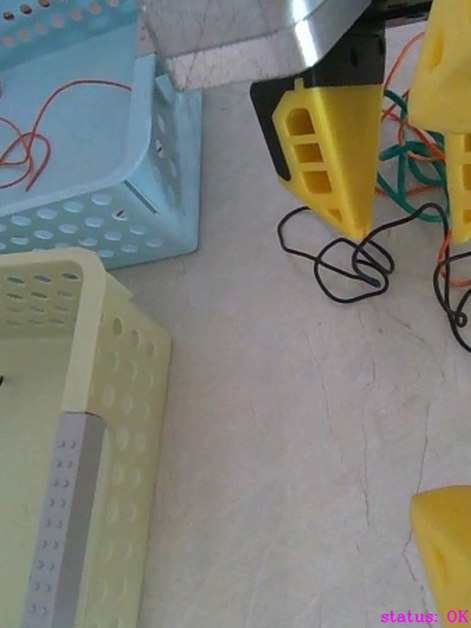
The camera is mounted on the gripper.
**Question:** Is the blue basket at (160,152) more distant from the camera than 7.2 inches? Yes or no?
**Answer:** yes

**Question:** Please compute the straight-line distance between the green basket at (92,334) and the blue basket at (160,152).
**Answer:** roughly 4.0 inches

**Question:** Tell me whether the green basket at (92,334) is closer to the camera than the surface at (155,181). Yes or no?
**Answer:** yes

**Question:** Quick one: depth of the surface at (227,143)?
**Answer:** roughly 12.3 inches

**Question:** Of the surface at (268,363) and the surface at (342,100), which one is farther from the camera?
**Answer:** the surface at (268,363)

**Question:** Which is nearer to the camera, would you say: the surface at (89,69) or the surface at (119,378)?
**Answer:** the surface at (119,378)

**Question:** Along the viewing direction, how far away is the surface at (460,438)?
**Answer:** roughly 8.5 inches

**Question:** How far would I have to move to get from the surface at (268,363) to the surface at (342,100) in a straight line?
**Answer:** roughly 4.8 inches

